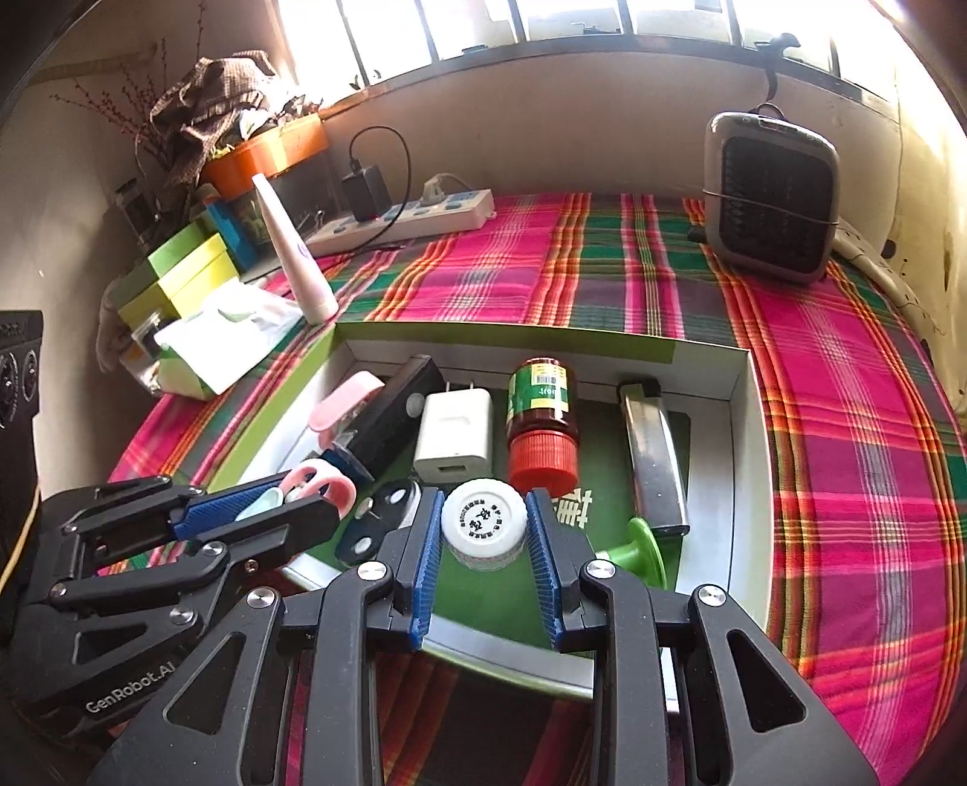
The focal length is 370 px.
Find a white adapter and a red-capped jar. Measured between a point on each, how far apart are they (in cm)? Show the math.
White adapter: pixel (454, 427), depth ≈ 16.5 cm
Red-capped jar: pixel (542, 391), depth ≈ 15.3 cm
Difference in the image plane ≈ 4.0 cm
Depth difference = 16.5 − 15.3 = 1.2 cm
Distance = √(difference in the image plane² + depth difference²) = √(4.0² + 1.2²) = 4.2 cm
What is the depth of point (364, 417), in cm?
17.3
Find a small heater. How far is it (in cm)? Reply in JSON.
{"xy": [753, 167], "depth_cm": 17.5}
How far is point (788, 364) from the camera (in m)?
0.169
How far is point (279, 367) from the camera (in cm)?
27.8
